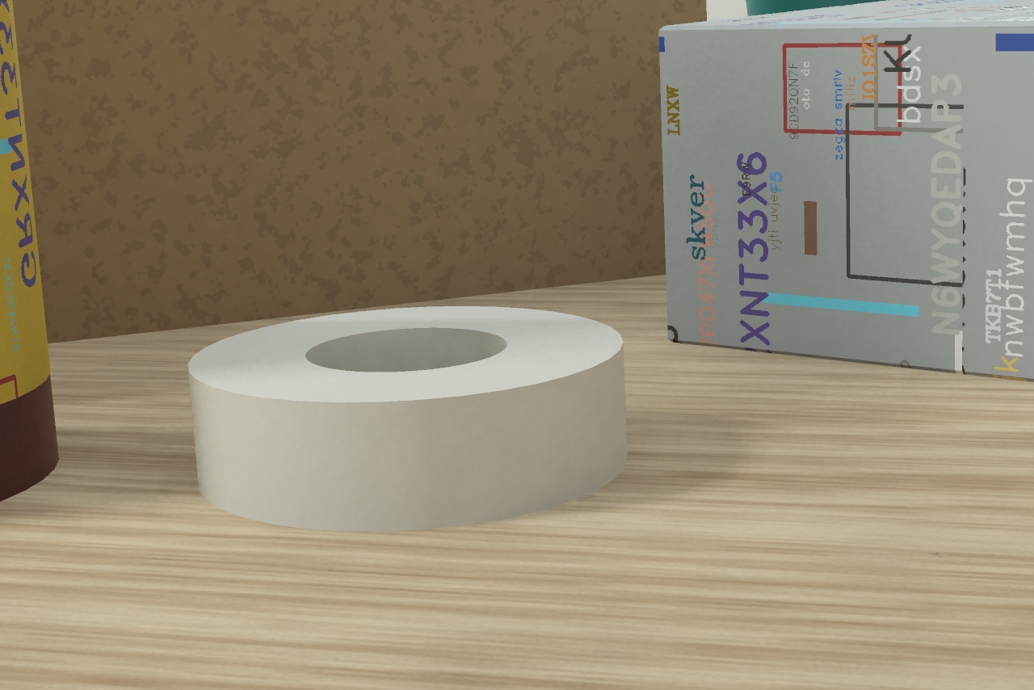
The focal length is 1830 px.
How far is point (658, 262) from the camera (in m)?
0.449
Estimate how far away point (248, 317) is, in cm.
41.6
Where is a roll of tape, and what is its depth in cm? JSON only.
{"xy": [411, 423], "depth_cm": 25.7}
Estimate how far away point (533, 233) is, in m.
0.436
